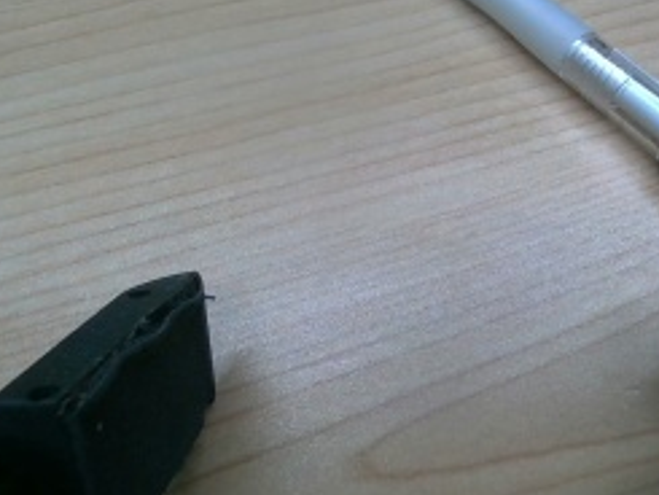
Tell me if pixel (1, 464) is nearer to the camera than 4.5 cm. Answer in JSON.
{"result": false}
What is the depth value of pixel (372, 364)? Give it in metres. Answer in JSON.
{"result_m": 0.104}
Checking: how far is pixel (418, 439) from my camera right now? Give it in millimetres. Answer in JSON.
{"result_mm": 96}
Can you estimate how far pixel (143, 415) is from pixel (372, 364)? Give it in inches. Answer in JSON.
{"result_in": 1.7}
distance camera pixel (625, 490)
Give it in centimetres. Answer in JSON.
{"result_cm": 8.8}
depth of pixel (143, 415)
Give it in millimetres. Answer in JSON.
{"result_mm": 73}
